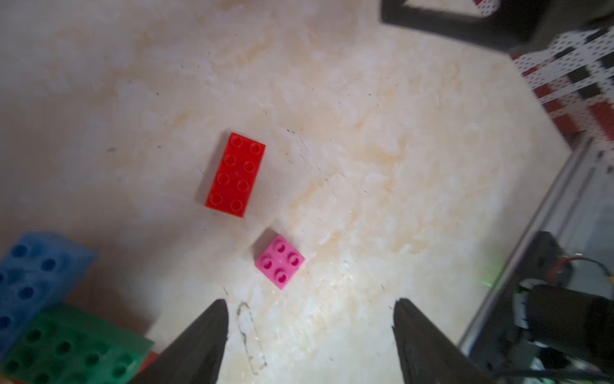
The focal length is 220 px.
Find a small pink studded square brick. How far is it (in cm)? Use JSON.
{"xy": [280, 260], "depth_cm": 18.3}
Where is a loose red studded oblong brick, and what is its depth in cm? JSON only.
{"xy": [235, 175], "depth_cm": 18.6}
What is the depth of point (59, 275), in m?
0.13
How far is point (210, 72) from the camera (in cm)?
20.8
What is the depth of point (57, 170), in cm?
16.7
